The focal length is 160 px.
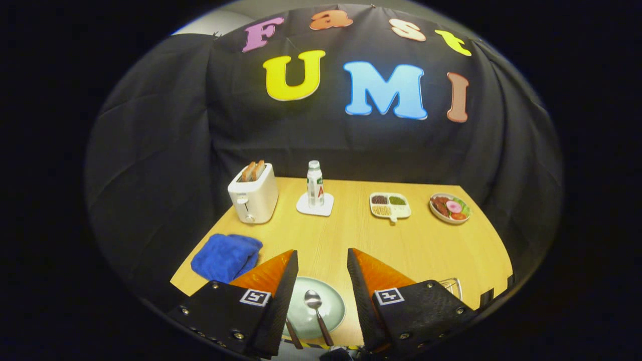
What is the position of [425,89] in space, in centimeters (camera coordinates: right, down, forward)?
(44.1, -49.2, 49.2)

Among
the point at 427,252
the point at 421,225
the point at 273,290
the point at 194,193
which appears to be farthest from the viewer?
the point at 194,193

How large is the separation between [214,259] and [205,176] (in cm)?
70.0

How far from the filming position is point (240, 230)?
48.6 centimetres

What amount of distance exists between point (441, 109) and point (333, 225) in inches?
29.63

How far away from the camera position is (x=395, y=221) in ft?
1.714

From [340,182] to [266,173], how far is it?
0.395 meters

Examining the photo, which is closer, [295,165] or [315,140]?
[315,140]

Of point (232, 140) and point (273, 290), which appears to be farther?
point (232, 140)

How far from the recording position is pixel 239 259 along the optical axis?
1.029ft

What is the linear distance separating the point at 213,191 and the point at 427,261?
3.694 ft

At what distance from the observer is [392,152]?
2.311 ft

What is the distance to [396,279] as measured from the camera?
0.083 m

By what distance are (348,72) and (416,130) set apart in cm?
41.9

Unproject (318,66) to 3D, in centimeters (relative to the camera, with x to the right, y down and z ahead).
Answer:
(-2.5, -59.3, 52.3)

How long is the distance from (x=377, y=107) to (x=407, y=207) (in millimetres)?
492

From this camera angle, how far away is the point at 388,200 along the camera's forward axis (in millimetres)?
639

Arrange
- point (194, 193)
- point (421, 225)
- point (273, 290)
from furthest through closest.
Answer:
point (194, 193) > point (421, 225) > point (273, 290)

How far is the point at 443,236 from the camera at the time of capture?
43.5cm

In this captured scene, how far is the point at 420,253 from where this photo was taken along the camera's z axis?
1.282 feet

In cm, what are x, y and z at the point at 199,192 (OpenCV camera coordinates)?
(-72.3, 3.8, 75.5)

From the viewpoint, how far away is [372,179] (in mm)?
797

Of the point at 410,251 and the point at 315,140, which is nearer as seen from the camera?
the point at 410,251
